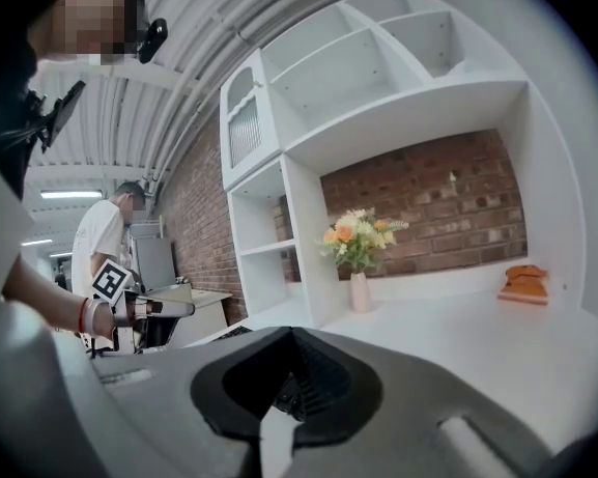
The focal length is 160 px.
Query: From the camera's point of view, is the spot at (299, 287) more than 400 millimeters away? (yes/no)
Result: Yes
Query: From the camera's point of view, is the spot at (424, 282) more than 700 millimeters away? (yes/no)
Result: No
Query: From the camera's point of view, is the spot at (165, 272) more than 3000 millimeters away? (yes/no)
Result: No
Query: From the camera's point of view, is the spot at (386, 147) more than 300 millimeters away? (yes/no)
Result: Yes
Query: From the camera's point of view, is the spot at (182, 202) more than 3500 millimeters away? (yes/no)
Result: No
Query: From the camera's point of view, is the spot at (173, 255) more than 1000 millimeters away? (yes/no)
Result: Yes
